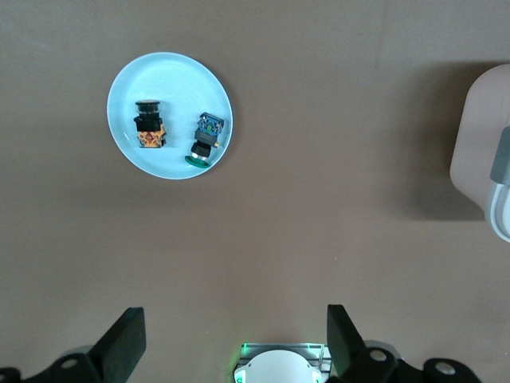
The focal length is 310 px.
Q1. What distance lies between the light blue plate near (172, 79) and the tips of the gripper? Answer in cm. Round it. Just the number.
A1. 38

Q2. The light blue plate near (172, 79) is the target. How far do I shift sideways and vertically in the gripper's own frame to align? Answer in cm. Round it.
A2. left by 11, up by 20

